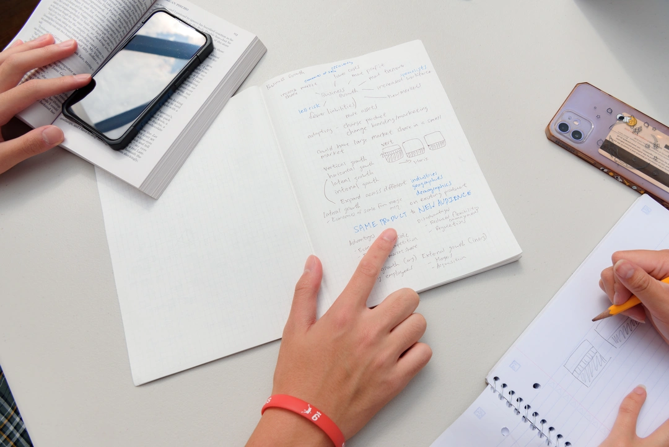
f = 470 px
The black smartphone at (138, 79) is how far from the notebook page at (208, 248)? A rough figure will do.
around 0.19 m

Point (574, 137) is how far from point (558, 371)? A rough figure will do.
around 0.24 m

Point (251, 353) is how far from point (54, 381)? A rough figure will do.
around 0.19 m

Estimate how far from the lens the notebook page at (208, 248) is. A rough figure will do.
around 0.47 m

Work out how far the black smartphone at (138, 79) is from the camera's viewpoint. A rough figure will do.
around 0.48 m

